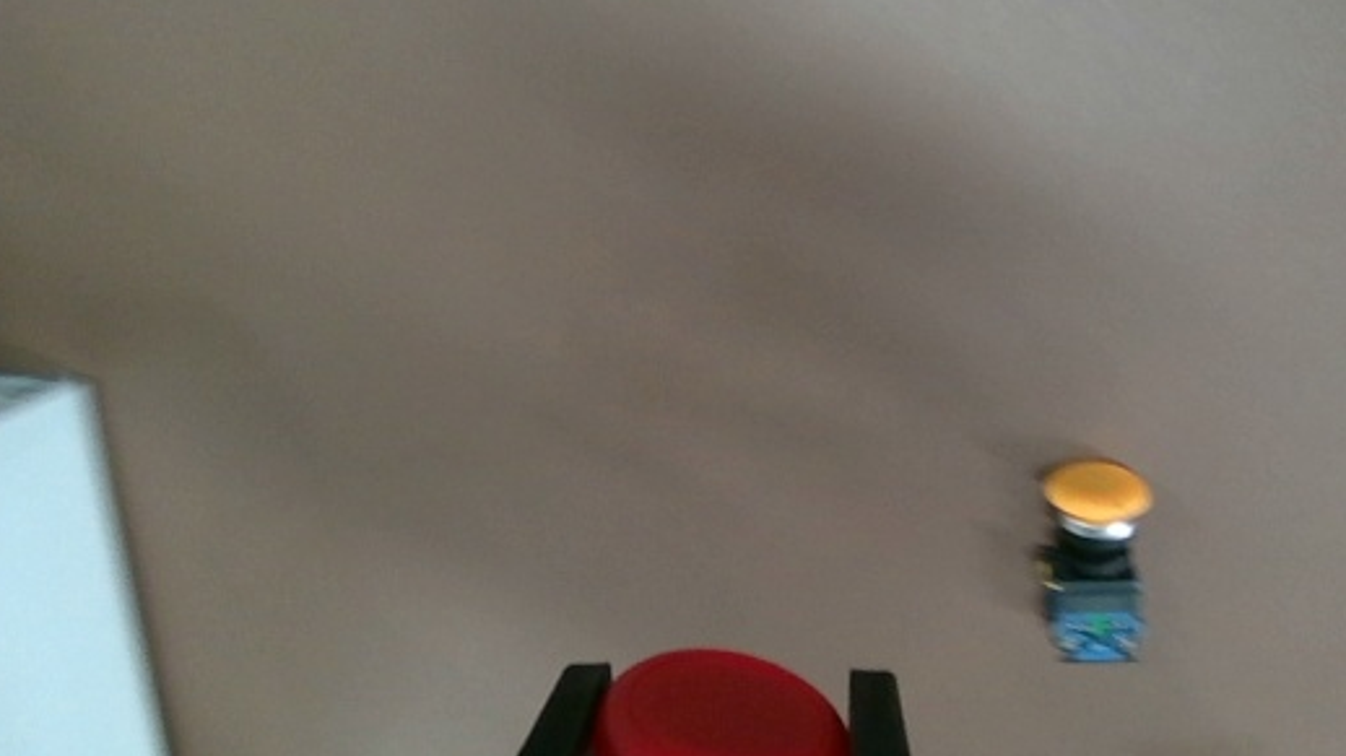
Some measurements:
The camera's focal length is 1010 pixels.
[INFO] the orange-yellow cap at pixel (1092, 492) est. width (mm): 42
[INFO] the orange-yellow cap at pixel (1092, 492) distance from viewpoint (mm): 408
[INFO] the red button at pixel (728, 752) depth from viewpoint (mm): 142
